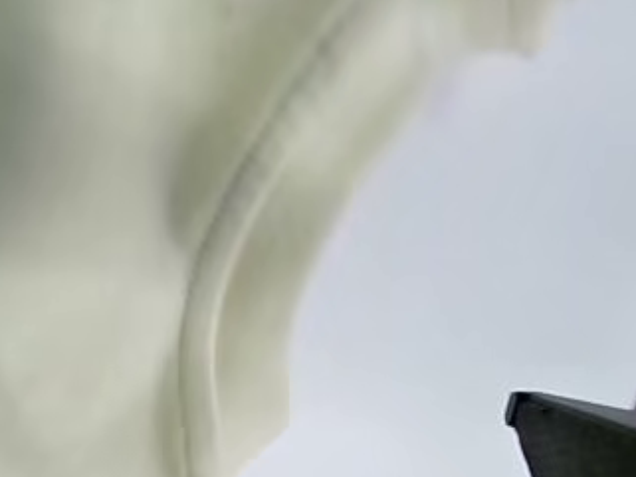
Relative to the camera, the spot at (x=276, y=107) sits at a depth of 137 mm.
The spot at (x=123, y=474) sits 118 mm from the camera.
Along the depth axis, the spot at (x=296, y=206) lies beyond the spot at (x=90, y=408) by 36 mm.
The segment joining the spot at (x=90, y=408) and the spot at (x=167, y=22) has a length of 73 mm.
